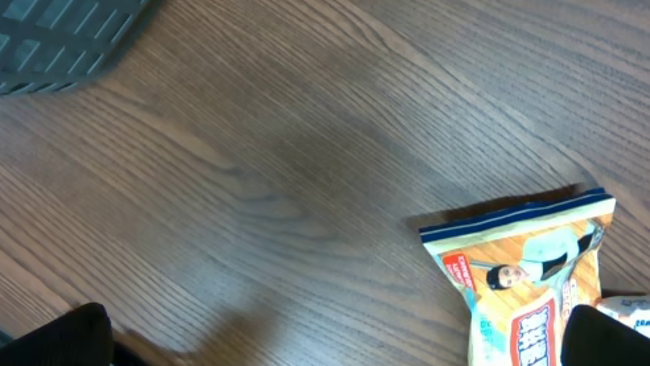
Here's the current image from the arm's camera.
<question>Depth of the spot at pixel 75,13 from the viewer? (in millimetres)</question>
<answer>257 millimetres</answer>
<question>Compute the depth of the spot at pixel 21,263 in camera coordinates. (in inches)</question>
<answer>16 inches</answer>
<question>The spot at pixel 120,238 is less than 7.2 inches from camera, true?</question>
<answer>no</answer>
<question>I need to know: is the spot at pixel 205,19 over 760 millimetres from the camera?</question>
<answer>no</answer>
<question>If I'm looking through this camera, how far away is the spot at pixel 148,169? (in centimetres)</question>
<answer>37 centimetres</answer>
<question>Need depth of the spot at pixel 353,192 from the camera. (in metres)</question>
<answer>0.35 metres</answer>
